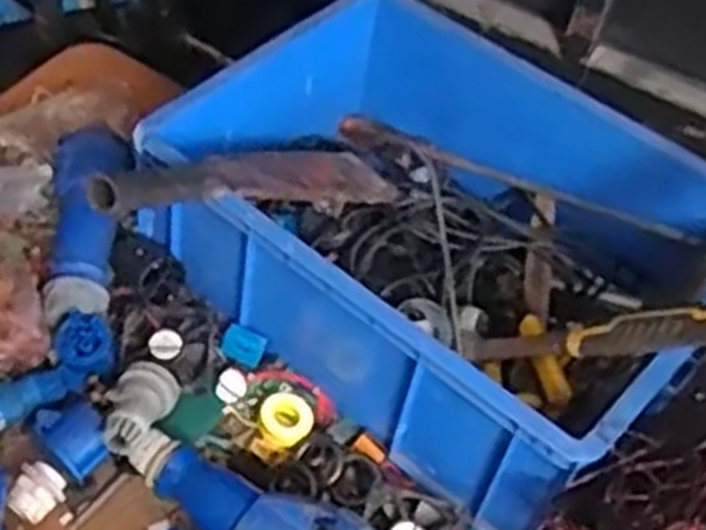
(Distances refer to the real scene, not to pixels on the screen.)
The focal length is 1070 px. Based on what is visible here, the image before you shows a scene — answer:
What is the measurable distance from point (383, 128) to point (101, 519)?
56.2cm

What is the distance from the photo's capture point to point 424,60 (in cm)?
117.4

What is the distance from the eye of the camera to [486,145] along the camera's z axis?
118.3 cm

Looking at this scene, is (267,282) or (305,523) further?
(267,282)

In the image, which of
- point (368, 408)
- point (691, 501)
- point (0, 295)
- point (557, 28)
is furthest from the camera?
point (557, 28)

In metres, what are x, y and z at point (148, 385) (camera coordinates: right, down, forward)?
(-0.176, 0.104, 0.910)

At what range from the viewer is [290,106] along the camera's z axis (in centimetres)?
111.8

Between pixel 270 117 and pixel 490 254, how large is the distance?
0.864 ft

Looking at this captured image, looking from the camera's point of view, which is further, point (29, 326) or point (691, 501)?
point (29, 326)

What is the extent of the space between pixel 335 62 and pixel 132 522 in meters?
0.526

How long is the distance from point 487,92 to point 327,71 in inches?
6.75

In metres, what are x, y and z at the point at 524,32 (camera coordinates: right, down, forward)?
(0.173, -0.236, 1.116)

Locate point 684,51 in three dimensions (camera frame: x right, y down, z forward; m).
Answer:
(0.326, -0.211, 1.103)

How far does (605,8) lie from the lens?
103.8 centimetres

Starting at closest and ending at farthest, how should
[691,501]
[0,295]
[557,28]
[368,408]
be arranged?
[691,501] < [0,295] < [368,408] < [557,28]

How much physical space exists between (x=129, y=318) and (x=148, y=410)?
0.117m

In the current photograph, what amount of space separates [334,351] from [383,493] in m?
0.176

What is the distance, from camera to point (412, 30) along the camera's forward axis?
1157 millimetres

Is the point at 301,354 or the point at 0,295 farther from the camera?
the point at 301,354

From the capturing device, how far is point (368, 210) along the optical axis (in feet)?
3.430

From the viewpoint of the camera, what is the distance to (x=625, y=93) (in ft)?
3.598

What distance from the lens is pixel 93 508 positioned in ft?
2.959

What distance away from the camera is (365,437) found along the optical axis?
0.955 metres
